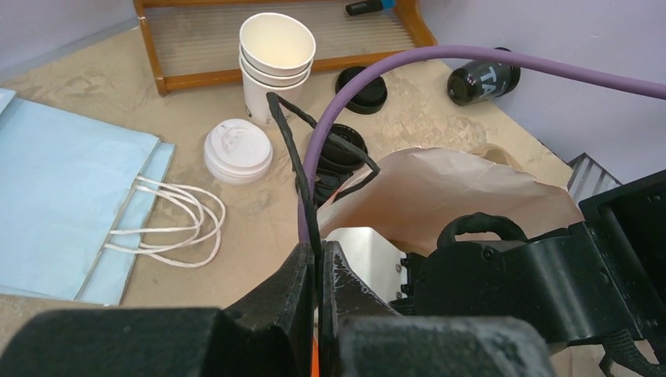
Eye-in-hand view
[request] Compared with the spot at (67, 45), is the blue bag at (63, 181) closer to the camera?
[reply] Yes
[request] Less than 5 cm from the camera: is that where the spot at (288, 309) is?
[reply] No
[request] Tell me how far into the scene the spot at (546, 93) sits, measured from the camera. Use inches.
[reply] Approximately 25.1 in
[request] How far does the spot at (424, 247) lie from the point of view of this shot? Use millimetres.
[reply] Approximately 305 mm
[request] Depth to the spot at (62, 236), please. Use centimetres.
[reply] Approximately 35.7 cm
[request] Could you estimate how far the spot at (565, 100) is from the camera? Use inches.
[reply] Approximately 24.5 in
